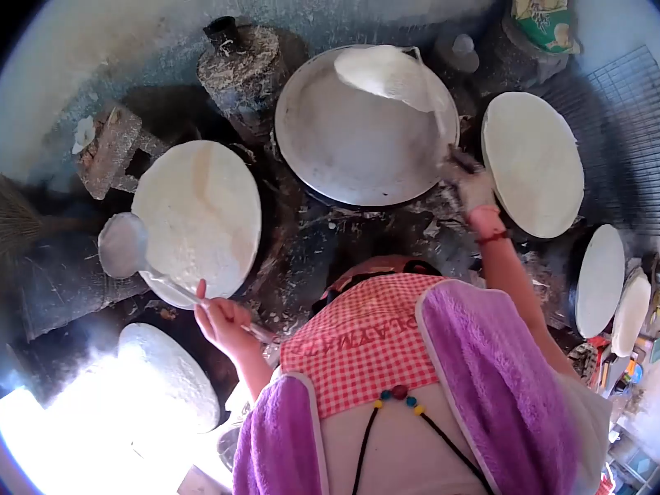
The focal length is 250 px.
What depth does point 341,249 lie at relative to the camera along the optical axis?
4.338ft

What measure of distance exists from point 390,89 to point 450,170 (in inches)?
8.36

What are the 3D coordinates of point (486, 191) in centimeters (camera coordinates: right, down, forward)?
(26.1, -9.4, 35.9)

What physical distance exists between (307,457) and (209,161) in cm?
54.0

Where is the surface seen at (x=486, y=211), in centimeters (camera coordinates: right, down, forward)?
(25.5, -6.0, 35.5)

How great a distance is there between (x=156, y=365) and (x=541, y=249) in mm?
1250

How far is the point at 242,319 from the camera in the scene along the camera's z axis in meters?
0.38

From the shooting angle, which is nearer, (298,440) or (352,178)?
(298,440)

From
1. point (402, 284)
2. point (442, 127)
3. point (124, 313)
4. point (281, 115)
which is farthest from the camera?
point (124, 313)

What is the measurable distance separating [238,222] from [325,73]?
1.196ft

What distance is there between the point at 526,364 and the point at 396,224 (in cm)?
115.3

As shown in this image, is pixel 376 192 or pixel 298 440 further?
pixel 376 192

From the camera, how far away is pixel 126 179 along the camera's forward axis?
0.56m

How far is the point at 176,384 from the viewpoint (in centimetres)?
51.4

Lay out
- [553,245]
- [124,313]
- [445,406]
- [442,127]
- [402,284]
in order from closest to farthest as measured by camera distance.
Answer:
1. [445,406]
2. [402,284]
3. [442,127]
4. [553,245]
5. [124,313]

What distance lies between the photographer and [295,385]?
23.0cm

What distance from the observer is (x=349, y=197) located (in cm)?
47.6

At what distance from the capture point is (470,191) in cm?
36.7

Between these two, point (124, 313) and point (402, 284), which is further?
point (124, 313)

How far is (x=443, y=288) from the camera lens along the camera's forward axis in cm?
24.8

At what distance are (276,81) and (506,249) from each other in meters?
0.76

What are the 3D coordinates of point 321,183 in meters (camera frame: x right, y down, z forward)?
(-0.017, -0.123, 0.475)

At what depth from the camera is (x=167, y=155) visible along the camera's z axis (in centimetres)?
48.8
